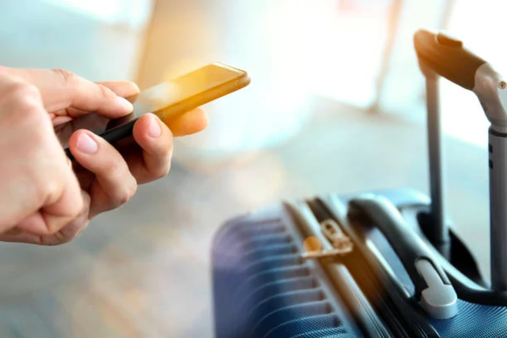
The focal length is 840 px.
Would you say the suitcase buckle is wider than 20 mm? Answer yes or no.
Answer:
Yes.
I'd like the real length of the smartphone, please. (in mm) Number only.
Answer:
155
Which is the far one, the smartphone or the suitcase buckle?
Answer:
suitcase buckle
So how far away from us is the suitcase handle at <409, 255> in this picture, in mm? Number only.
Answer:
752
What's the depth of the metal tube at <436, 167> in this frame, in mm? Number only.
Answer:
880
